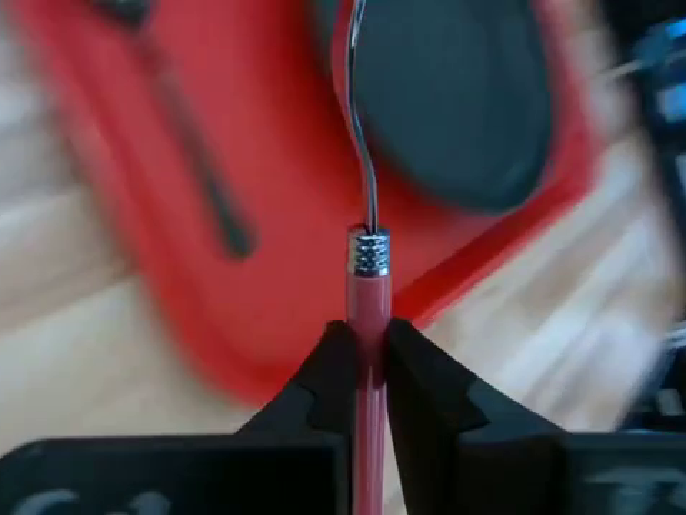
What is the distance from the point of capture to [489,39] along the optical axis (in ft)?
1.227

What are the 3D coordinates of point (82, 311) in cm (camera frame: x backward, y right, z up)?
(-18.8, -10.9, -2.2)

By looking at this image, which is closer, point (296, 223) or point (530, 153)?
point (296, 223)

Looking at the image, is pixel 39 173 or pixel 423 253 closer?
pixel 39 173

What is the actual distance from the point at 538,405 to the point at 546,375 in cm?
2.8

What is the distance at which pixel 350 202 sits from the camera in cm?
28.4

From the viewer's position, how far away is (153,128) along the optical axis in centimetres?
21.3

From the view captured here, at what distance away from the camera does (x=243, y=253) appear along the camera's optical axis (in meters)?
0.234

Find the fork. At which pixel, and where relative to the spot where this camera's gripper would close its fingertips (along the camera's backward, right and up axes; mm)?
(369, 298), offset (13, -1, 12)

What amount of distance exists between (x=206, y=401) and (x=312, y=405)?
0.168 m

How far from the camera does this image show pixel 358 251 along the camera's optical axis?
9.7 centimetres

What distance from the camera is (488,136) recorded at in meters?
0.359

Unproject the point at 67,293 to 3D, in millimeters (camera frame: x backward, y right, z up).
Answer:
(-185, -113, -15)

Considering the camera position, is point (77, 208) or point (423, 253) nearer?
point (77, 208)

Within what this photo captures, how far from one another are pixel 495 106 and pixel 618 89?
30.1 centimetres

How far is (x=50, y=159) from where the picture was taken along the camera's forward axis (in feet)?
0.614

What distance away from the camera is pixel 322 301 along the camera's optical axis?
0.261 meters

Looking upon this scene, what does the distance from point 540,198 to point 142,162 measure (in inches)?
13.04
